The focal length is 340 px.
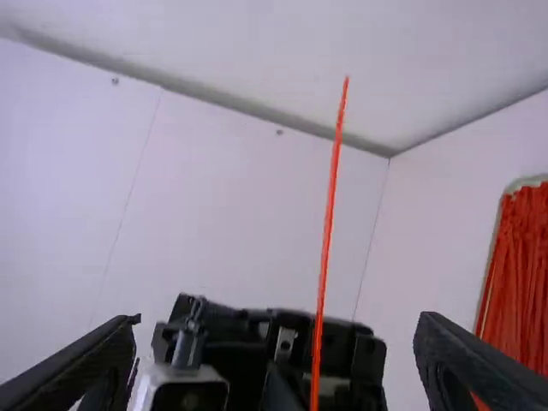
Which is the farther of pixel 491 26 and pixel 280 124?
pixel 280 124

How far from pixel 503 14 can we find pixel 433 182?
32.7cm

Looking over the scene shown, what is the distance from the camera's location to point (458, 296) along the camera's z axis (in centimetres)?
50.6

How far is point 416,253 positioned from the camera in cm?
64.7

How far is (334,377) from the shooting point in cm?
18.5

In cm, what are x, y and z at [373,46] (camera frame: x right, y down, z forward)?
(15.0, -24.7, 50.6)

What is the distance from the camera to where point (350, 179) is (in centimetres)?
86.1

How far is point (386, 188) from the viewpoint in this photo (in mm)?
859

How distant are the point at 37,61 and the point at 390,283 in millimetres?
941

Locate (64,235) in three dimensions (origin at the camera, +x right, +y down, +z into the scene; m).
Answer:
(-0.473, 0.058, 0.749)

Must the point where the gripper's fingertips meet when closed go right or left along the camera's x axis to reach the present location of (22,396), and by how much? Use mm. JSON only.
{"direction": "left", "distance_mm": 43}

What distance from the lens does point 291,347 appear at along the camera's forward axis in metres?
0.200

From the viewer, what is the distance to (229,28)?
56.3 centimetres

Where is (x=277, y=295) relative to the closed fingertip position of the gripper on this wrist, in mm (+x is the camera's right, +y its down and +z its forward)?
(6, 174, 716)

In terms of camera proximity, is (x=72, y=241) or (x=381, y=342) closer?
(x=381, y=342)

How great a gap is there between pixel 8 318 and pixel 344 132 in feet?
2.864

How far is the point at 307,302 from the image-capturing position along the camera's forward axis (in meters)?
0.821

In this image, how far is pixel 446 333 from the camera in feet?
0.256

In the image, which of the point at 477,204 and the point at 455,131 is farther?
the point at 455,131

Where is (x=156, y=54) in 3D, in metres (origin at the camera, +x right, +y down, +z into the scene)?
(-0.257, -0.336, 0.722)

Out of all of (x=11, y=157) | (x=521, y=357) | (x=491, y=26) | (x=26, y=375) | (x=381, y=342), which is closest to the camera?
(x=26, y=375)

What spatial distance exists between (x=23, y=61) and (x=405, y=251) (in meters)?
0.953

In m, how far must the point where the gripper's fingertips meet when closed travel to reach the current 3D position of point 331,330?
0.117

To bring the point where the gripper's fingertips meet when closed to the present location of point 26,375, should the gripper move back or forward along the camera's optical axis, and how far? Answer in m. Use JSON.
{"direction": "back", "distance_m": 0.032}

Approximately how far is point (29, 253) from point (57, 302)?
0.125 metres

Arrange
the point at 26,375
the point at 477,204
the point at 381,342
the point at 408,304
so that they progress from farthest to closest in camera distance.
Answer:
the point at 408,304 > the point at 477,204 > the point at 381,342 > the point at 26,375

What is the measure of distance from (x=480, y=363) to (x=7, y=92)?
39.20 inches
